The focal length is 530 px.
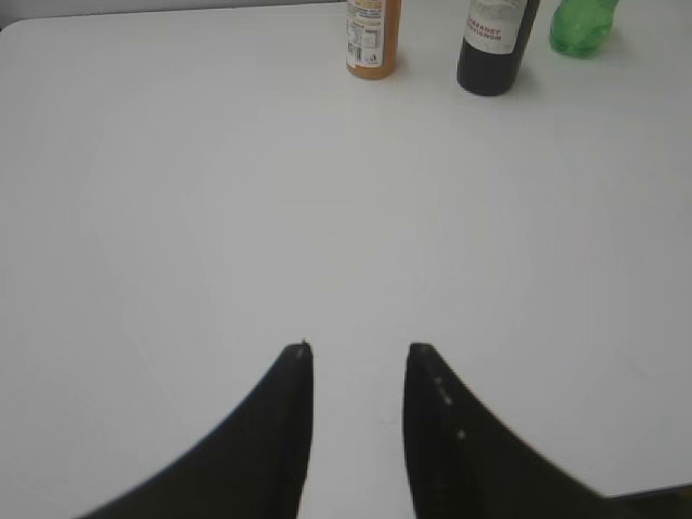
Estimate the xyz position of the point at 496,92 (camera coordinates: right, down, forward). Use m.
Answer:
(0.133, -0.137, 0.481)

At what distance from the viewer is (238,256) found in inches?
13.97

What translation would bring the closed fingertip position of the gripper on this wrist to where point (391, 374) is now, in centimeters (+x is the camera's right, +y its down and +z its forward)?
(2.3, 4.3, 18.8)

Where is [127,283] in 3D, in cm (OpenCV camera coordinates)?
(-13.9, 2.5, 33.5)

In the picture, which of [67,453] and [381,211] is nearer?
[67,453]

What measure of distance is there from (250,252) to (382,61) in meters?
0.231

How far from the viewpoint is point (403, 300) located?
341mm

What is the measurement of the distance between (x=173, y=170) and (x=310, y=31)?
0.228 metres

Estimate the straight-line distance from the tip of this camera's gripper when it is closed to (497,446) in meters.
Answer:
0.047

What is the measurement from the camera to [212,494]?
64mm

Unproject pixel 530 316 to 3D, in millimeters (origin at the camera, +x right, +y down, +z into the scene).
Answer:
(115, 46, 338)

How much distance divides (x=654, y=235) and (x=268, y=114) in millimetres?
314

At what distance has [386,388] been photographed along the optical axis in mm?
303

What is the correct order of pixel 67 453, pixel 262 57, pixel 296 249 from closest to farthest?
pixel 67 453
pixel 296 249
pixel 262 57

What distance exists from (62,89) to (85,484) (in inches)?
13.12

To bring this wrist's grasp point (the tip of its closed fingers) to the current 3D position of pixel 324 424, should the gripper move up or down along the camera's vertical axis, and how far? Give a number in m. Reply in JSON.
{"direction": "down", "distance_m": 0.065}

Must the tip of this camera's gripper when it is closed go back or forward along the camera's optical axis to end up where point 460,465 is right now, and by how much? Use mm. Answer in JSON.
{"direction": "back", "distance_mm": 47}

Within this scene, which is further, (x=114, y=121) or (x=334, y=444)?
(x=114, y=121)

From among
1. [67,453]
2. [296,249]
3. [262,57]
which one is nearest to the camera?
[67,453]

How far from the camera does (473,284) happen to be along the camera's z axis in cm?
35.2

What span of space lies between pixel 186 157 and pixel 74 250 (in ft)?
0.357

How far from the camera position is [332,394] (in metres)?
0.299

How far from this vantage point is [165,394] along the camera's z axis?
0.293m

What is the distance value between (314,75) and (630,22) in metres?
0.373

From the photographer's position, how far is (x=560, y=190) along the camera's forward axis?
41.3 centimetres

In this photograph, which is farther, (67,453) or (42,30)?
(42,30)

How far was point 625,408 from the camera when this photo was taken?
0.302 metres
